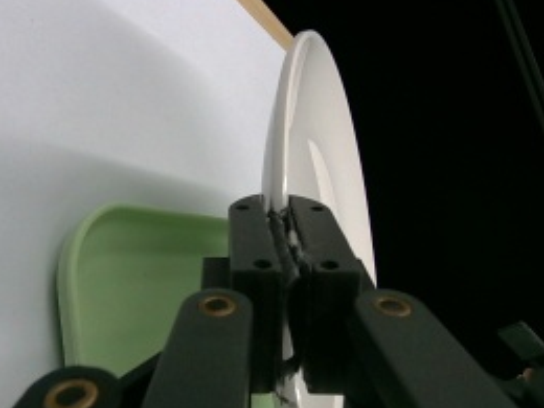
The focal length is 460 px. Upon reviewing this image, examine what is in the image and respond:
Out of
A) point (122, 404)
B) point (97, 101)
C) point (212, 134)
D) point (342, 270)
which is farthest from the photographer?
point (212, 134)

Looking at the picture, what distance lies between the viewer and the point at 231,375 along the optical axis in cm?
5.7

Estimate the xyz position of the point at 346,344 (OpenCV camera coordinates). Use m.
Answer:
(0.013, 0.025, 0.083)

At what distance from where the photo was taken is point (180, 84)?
11.22 inches

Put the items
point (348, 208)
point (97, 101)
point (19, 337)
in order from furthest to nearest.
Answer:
point (348, 208)
point (97, 101)
point (19, 337)

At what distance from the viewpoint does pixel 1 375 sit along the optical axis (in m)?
0.132

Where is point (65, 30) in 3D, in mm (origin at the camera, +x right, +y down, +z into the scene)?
(-94, -79, 199)

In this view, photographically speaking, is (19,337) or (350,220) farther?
(350,220)

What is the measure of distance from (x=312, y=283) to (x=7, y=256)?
114 millimetres

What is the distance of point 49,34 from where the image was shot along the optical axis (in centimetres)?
18.9

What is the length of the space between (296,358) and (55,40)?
0.175 metres

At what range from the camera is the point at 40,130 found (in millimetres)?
172

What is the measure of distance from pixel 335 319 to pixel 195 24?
11.63 inches

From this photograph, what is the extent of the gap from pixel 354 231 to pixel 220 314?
7.89 inches

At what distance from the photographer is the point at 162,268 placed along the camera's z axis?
215 mm

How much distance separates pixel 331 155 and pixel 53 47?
0.145 m

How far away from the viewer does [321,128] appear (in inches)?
9.40

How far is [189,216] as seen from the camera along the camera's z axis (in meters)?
0.235

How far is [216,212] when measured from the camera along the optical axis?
286mm

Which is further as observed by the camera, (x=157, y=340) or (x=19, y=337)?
(x=157, y=340)

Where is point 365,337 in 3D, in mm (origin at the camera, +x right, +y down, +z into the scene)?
(13, 20, 68)

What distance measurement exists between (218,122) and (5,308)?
21.0 centimetres

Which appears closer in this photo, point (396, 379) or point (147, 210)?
point (396, 379)
